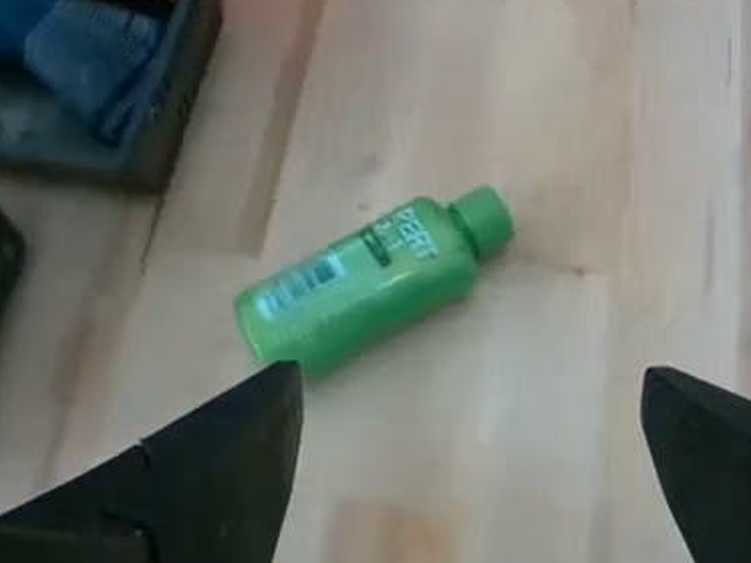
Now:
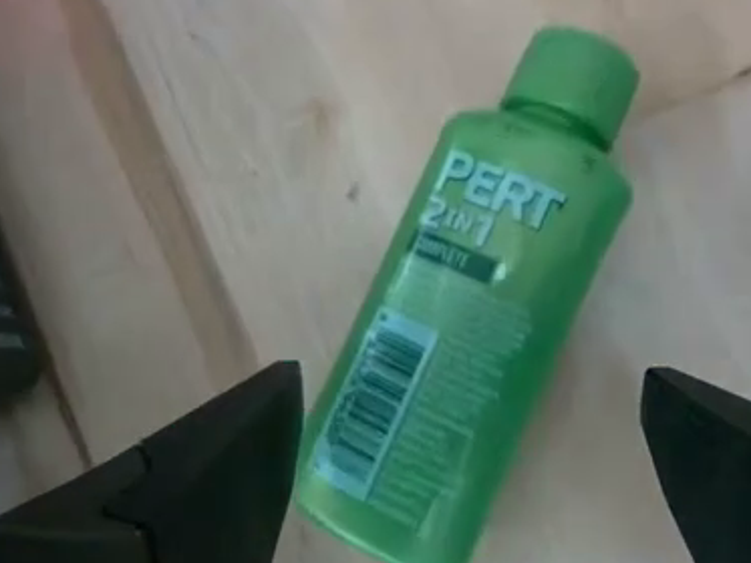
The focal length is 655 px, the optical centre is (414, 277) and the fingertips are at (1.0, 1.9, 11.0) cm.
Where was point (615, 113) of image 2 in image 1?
[491, 244]
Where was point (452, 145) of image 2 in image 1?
[411, 206]
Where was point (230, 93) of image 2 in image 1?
[339, 127]
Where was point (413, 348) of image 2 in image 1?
[332, 273]
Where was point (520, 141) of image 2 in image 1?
[438, 222]
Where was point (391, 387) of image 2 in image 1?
[311, 281]
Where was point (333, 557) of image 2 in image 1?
[231, 339]
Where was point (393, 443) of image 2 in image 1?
[295, 306]
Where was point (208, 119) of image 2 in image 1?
[321, 132]
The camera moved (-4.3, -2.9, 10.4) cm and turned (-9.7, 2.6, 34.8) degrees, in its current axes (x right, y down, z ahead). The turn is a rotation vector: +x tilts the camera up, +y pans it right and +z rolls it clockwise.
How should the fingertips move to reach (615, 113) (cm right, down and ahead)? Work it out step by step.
Match in image 1: (491, 244)
Lens distortion: small
Without the rotation = (491, 244) rotated by (9.7, -2.6, -34.8) degrees = (398, 107)
Shift in x = 398 − 615 = -217 px
Pixels from centre = 398 − 414 = -16 px
Depth = (focal length × move right − pixels from centre × move ahead) / shift = (655 × (-4.3) − (-16) × 10.4) / (-217) = (-2816.5 − (-166.4)) / (-217) = -2650.1 / (-217) = 12.2 cm
Right of the camera = (x − centre x) × depth / focal length = (615 − 414) × 12.2 / 655 = 3.7 cm
Down from the camera = (y − centre y) × depth / focal length = (113 − 277) × 12.2 / 655 = -3.1 cm
From the fingertips = (right, down, depth) − fingertips = (3.7, -3.1, 12.2) − (1.0, 1.9, 11.0) = (2.7, -5.0, 1.2) cm
Between the fingers? no
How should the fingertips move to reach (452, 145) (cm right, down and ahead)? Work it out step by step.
Match in image 1: (411, 206)
Lens distortion: small
Without the rotation = (411, 206) rotated by (9.7, -2.6, -34.8) degrees = (308, 121)
Shift in x = 308 − 452 = -144 px
Pixels from centre = 308 − 414 = -106 px
Depth = (focal length × move right − pixels from centre × move ahead) / shift = (655 × (-4.3) − (-106) × 10.4) / (-144) = (-2816.5 − (-1102.4)) / (-144) = -1714.1 / (-144) = 11.9 cm
Right of the camera = (x − centre x) × depth / focal length = (452 − 414) × 11.9 / 655 = 0.7 cm
Down from the camera = (y − centre y) × depth / focal length = (145 − 277) × 11.9 / 655 = -2.4 cm
From the fingertips = (right, down, depth) − fingertips = (0.7, -2.4, 11.9) − (1.0, 1.9, 11.0) = (-0.3, -4.3, 0.9) cm
Between the fingers? no
